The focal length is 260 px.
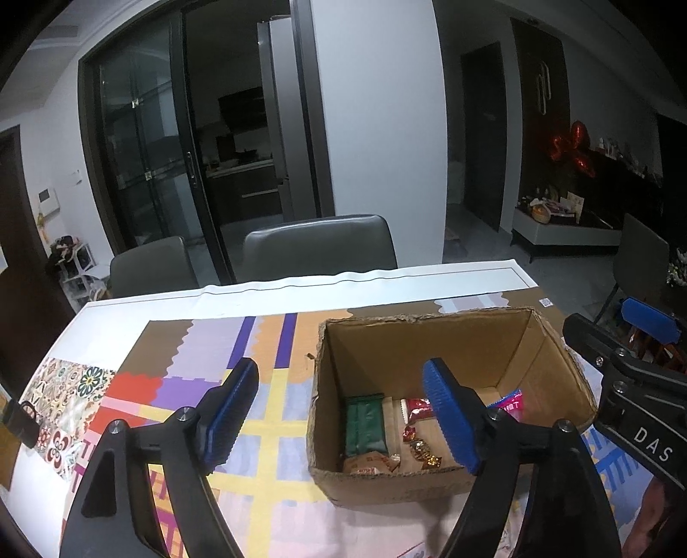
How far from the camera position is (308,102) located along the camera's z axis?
97.6cm

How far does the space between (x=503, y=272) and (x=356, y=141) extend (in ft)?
2.968

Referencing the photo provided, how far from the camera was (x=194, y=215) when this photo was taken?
4.579 feet

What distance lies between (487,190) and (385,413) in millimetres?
3064

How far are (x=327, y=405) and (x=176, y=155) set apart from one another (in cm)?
158.9

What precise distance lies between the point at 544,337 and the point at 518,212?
2350mm

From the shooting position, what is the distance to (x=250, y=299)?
0.567 meters

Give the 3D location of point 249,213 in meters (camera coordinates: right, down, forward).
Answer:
(-1.179, -1.024, 3.180)

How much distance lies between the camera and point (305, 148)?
3.912 ft

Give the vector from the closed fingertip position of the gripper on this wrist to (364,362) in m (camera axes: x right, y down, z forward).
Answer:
(0.026, 0.041, 0.148)

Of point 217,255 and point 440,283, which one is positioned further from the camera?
point 217,255

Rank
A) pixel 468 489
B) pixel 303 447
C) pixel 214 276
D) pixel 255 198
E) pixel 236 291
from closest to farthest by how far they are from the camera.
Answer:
pixel 468 489, pixel 303 447, pixel 236 291, pixel 214 276, pixel 255 198

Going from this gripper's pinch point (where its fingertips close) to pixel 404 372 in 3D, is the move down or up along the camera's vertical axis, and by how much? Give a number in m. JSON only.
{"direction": "down", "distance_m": 0.057}

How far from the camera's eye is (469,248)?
218.5 cm

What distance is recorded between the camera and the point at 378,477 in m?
0.128

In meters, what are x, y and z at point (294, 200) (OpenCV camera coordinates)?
(-0.267, -0.533, 1.461)

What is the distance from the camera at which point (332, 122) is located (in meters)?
1.036

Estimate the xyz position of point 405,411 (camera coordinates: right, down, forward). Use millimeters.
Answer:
(82, 149, 300)

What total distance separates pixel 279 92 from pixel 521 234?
2262mm

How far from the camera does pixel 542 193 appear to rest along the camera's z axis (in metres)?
1.799

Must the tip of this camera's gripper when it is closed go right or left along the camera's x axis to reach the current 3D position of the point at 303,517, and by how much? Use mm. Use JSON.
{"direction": "left", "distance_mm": 40}

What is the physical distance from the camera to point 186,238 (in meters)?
1.477

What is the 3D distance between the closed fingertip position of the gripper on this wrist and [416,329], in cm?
13.9

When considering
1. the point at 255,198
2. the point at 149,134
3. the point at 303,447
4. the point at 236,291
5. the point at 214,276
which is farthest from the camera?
the point at 255,198

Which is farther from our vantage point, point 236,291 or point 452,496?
point 236,291

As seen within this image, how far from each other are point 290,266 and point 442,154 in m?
1.009

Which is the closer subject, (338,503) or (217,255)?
(338,503)
